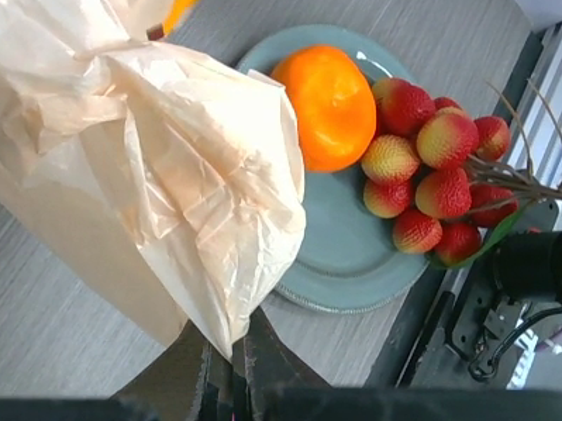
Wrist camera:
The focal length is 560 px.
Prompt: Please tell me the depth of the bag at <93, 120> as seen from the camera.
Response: Approximately 11.1 cm.

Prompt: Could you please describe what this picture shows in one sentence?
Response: A gripper is at a crumpled, pale translucent bag above a grey wood-grain surface, beside a blue-green plate with an orange fruit and a bunch of red and yellow lychee-like fruits on stems.

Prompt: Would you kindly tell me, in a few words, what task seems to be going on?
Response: Handling a crumpled plastic bag

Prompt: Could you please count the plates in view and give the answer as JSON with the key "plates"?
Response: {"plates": 1}

